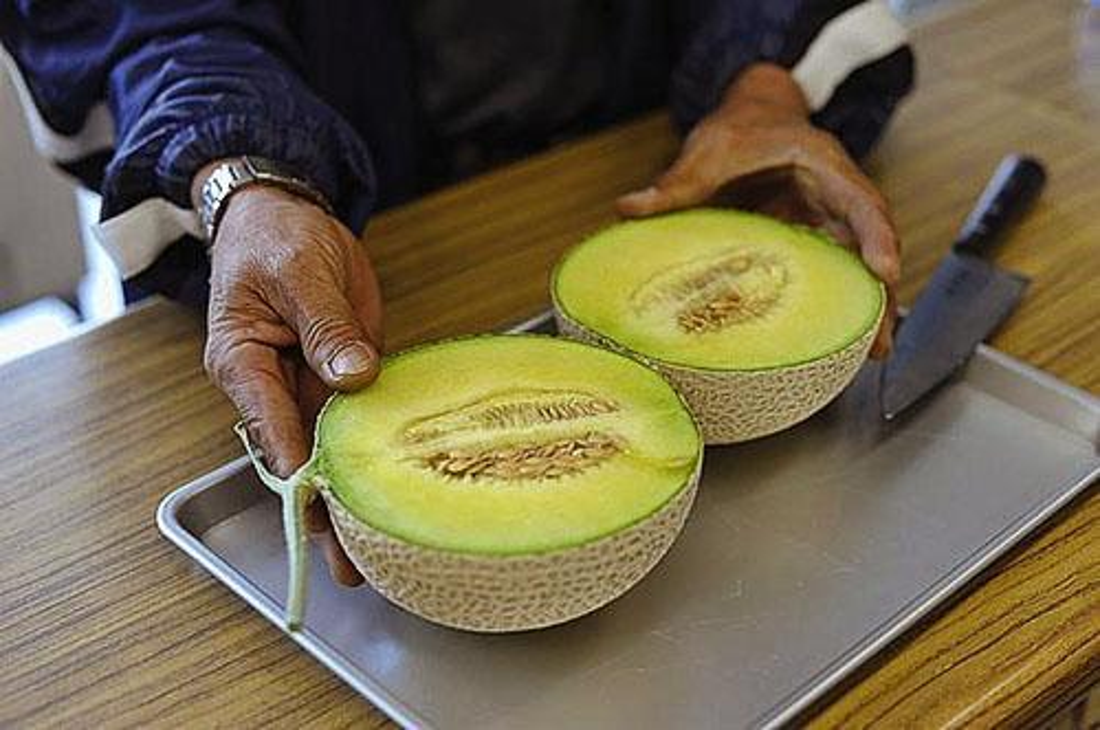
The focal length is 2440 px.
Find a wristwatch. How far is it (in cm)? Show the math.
Location: (243, 179)
Edges: (201, 196), (306, 181)
Span in pixels = √((306 − 201)² + (196 − 181)²) = 106 px
Real span ≈ 4.9 cm
Distance = focal length × real span / span in pixels = 2440 × 4.9 / 106 = 112.8 cm
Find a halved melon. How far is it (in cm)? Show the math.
Location: (500, 480)
Edges: (284, 502), (698, 458)
Span in pixels = √((698 − 284)² + (502 − 458)²) = 416 px
Real span ≈ 16.2 cm
Distance = focal length × real span / span in pixels = 2440 × 16.2 / 416 = 95.0 cm
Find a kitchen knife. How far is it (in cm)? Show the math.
Location: (962, 291)
Edges: (887, 418), (1035, 159)
Span in pixels = √((1035 − 887)² + (418 − 159)²) = 298 px
Real span ≈ 14.6 cm
Distance = focal length × real span / span in pixels = 2440 × 14.6 / 298 = 119.5 cm
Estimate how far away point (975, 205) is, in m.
1.318
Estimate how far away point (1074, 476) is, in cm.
108.5
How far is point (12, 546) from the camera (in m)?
1.050
